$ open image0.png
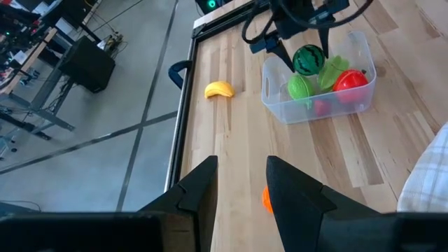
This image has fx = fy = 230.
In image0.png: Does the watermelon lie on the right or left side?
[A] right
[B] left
[A]
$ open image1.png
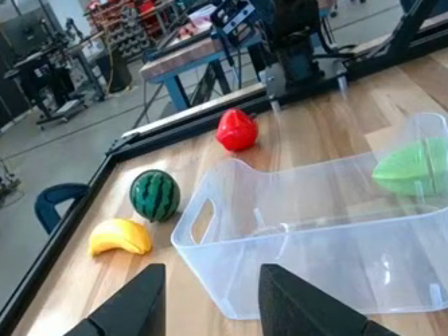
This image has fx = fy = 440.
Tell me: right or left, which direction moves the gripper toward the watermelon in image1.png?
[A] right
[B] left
[B]
